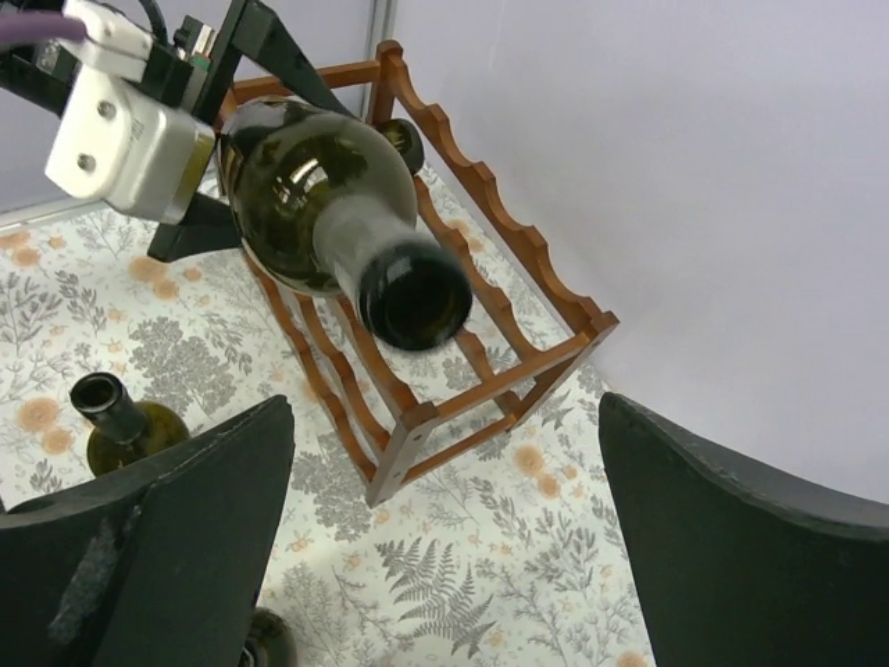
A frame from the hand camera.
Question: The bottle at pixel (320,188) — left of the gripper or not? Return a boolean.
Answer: True

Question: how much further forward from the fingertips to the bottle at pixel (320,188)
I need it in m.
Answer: 0.081 metres.

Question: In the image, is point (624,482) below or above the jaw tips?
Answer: Below.

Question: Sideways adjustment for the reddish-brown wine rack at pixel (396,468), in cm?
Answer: Left by 4.8 centimetres.

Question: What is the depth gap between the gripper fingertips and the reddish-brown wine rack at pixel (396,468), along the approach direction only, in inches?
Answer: 6.1 inches.

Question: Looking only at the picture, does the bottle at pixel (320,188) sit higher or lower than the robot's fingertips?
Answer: Higher.

